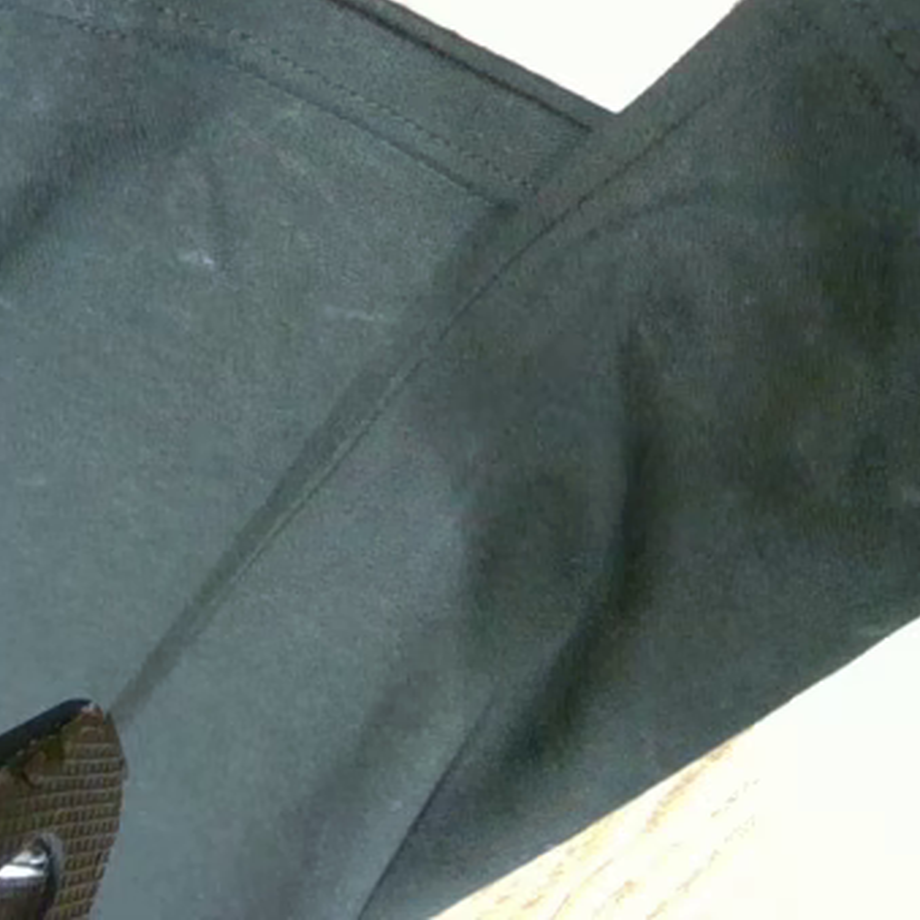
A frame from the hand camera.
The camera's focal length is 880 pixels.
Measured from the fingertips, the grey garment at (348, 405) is 95 millimetres away.
